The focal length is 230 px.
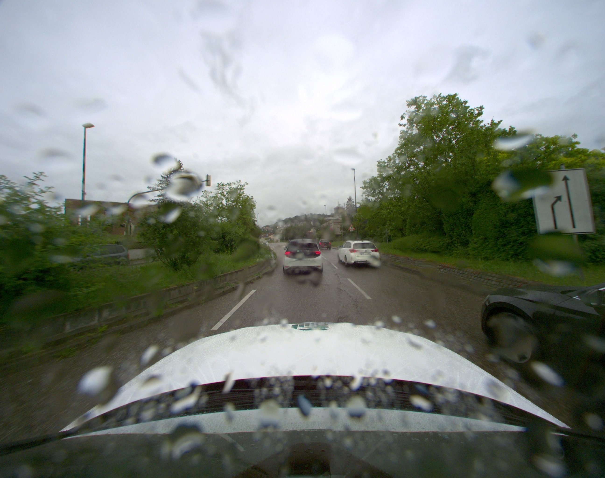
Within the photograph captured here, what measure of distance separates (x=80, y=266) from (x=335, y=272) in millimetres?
9283

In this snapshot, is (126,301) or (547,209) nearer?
(126,301)

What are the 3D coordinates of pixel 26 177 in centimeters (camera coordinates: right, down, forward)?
(-450, -95, 364)

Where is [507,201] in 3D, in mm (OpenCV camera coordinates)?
(7127, -1269, 8041)

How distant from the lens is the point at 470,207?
10.0m

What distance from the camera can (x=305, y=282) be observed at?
27.0 ft

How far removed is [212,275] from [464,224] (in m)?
10.8

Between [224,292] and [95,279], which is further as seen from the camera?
[224,292]

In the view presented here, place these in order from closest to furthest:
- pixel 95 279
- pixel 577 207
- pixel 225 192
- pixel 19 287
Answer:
pixel 19 287, pixel 95 279, pixel 577 207, pixel 225 192

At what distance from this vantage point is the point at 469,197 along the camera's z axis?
10.5 meters

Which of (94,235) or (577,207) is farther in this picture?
(577,207)

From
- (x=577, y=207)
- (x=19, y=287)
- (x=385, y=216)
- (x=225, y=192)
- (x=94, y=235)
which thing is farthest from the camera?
(x=225, y=192)

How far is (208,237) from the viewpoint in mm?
7452

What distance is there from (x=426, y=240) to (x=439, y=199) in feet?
7.83

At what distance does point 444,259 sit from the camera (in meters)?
9.80

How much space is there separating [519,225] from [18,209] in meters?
12.5

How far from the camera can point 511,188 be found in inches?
322

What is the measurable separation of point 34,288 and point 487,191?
43.5ft

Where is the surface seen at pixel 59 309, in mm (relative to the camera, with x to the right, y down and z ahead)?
(-3795, 1084, 3474)

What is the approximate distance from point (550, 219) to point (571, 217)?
47 cm

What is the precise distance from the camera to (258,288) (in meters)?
7.06

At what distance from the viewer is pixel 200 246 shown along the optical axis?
6.96m

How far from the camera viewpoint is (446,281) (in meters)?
7.87
